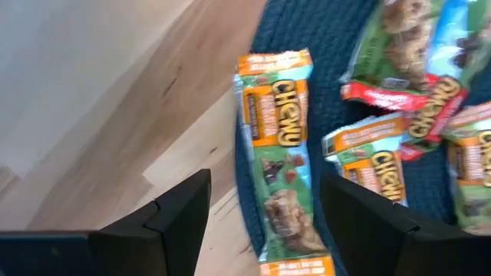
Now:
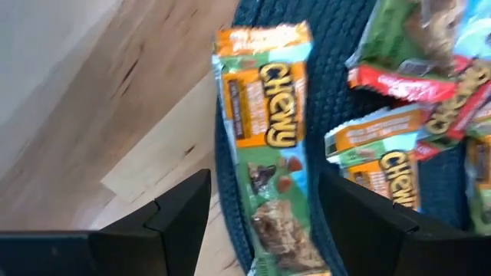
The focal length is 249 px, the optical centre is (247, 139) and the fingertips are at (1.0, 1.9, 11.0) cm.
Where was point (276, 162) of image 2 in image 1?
[284, 158]
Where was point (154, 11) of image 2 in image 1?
[190, 42]
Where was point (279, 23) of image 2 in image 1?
[286, 49]
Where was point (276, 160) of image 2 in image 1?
[284, 157]
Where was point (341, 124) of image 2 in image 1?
[338, 129]
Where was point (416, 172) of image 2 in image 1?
[401, 169]
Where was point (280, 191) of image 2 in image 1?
[288, 182]
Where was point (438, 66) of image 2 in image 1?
[413, 82]
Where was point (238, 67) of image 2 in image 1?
[255, 83]
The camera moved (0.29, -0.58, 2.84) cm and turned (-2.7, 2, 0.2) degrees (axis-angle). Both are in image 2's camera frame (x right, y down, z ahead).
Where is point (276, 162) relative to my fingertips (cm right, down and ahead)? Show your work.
In image 1: (284, 158)
Lens distortion: small
With the camera's turn undone = (284, 158) rotated by (2.7, -2, -0.2) degrees = (275, 146)
Disparity in y = 146 - 162 = -16 px
Pixels from centre = 146 - 139 = 7 px
Depth = (focal length * move down - pixels from centre * move ahead) / disparity = (249 * (-0.58) - 7 * 2.84) / (-16) = (-144.42 - 19.88) / (-16) = -164.3 / (-16) = 10.3 cm
Right of the camera = (x - centre x) * depth / focal length = (276 - 247) * 10.3 / 249 = 1.2 cm
Down from the camera = (y - centre y) * depth / focal length = (162 - 139) * 10.3 / 249 = 1.0 cm
Offset = (right, down, depth) - fingertips = (1.2, 1.0, 10.3) - (1.0, 1.9, 11.0) = (0.2, -0.9, -0.7) cm
Is that point where the fingertips would close? maybe
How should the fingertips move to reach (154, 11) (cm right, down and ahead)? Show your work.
In image 1: (190, 42)
Lens distortion: small
With the camera's turn undone = (190, 42) rotated by (2.7, -2, -0.2) degrees = (179, 28)
Disparity in x = 179 - 154 = 25 px
Pixels from centre = 179 - 247 = -68 px
Depth = (focal length * move right - pixels from centre * move ahead) / disparity = (249 * 0.29 - (-68) * 2.84) / 25 = (72.21 - (-193.12)) / 25 = 265.33 / 25 = 10.6 cm
Right of the camera = (x - centre x) * depth / focal length = (154 - 247) * 10.6 / 249 = -4.0 cm
Down from the camera = (y - centre y) * depth / focal length = (11 - 139) * 10.6 / 249 = -5.4 cm
Offset = (right, down, depth) - fingertips = (-4.0, -5.4, 10.6) - (1.0, 1.9, 11.0) = (-5.0, -7.3, -0.4) cm
Is that point where the fingertips would close? no
